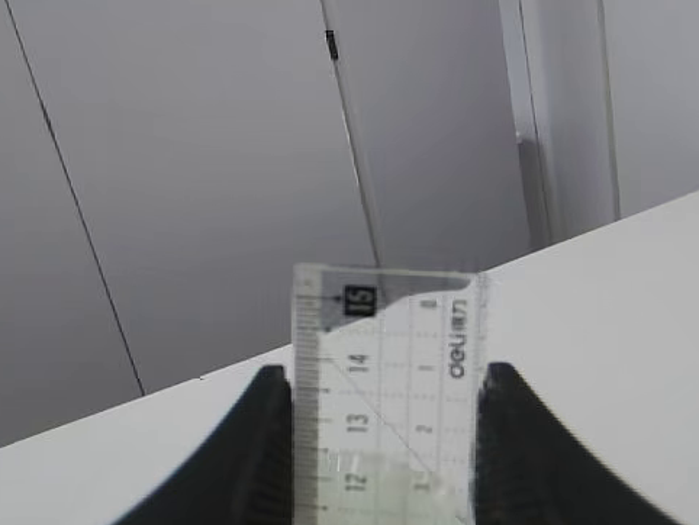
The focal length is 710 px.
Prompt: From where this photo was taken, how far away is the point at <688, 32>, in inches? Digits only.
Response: 36.7

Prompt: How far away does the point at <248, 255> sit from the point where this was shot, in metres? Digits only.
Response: 1.141

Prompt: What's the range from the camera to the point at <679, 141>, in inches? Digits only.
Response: 39.6

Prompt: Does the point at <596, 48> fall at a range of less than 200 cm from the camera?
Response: yes

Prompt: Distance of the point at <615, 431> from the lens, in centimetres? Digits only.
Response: 50.1

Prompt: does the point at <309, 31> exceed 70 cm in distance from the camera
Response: yes

